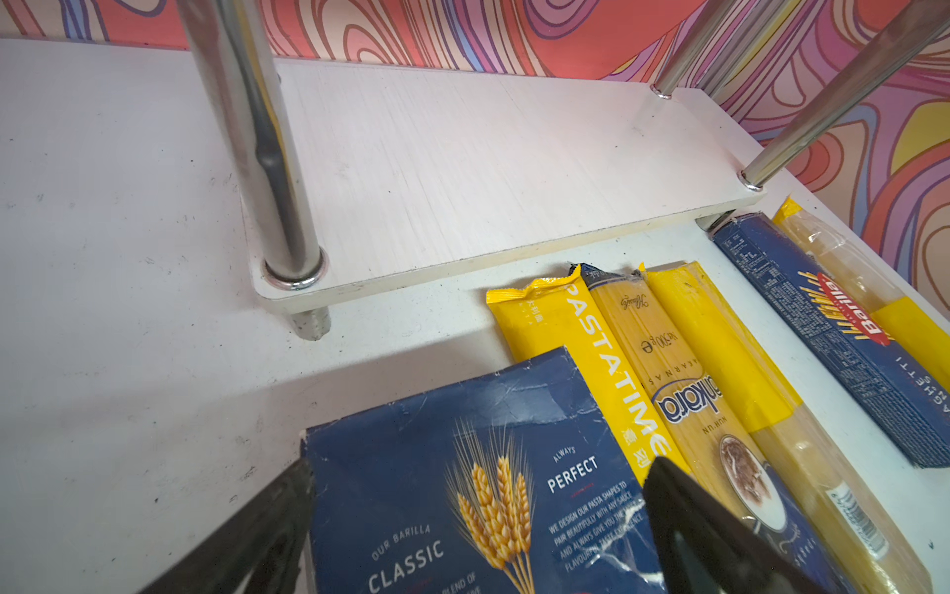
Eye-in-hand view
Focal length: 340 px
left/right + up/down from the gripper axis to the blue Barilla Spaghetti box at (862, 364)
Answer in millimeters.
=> right 378 millimeters / down 121 millimeters
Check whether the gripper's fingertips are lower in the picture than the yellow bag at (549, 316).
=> yes
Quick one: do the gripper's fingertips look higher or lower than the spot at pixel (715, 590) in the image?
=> higher
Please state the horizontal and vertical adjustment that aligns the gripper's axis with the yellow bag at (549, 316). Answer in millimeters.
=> right 54 millimeters / down 41 millimeters
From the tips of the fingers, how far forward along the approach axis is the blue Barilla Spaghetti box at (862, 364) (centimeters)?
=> approximately 20 centimeters
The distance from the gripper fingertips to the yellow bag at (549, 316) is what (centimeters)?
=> approximately 17 centimeters
